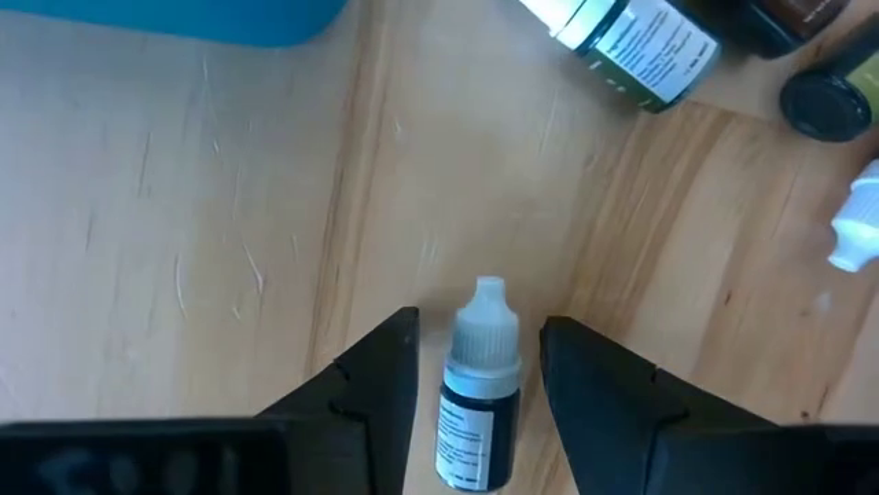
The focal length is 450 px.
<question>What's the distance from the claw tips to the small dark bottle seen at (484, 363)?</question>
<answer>10 millimeters from the fingertips.</answer>
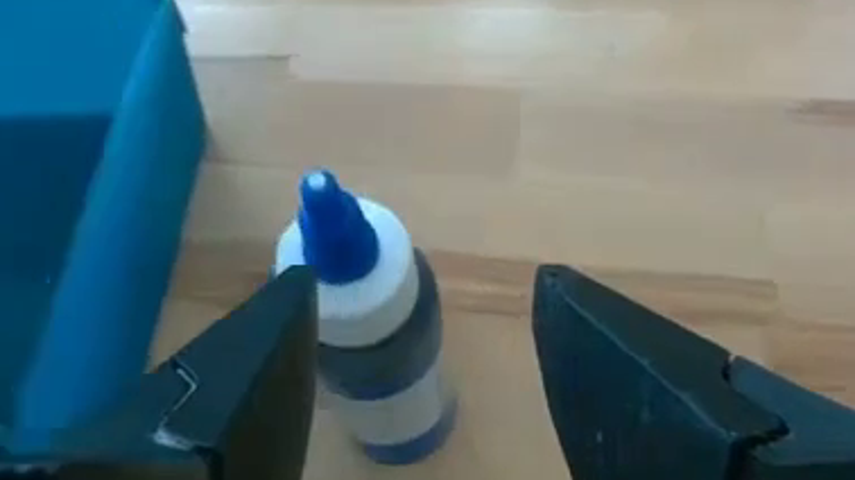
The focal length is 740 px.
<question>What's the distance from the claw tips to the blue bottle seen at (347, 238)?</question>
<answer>34 millimeters from the fingertips.</answer>
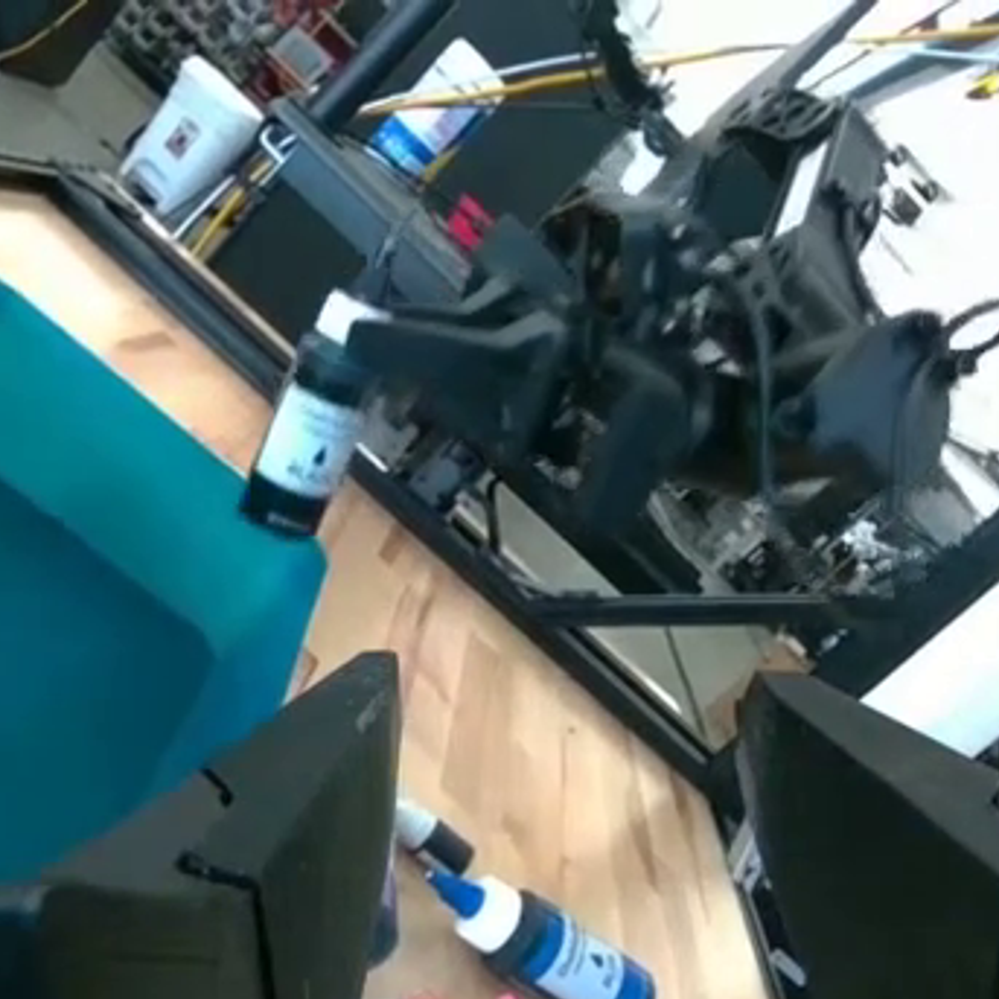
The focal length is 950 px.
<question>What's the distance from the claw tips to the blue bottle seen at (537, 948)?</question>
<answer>283 millimeters from the fingertips.</answer>
